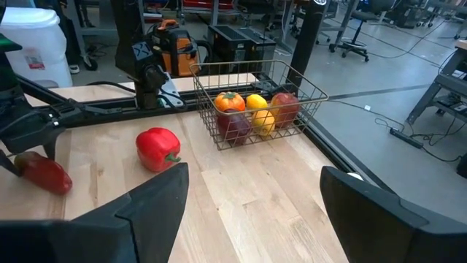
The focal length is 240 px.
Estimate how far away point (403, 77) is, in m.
3.476
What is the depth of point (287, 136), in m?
0.614
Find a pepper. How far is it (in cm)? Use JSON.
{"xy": [44, 174], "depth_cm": 39.3}
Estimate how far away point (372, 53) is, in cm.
418.5
